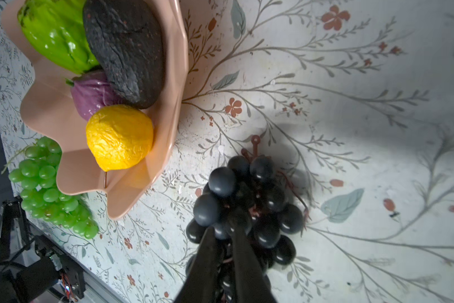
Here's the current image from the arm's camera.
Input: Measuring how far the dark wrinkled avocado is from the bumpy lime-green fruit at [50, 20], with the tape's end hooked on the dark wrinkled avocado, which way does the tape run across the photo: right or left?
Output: left
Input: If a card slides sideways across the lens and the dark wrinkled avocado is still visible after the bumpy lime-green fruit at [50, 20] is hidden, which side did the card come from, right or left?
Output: left
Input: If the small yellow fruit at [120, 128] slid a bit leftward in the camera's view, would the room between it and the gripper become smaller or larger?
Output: larger
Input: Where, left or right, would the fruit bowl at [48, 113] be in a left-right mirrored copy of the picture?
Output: right
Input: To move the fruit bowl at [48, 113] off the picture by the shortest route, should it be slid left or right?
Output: left
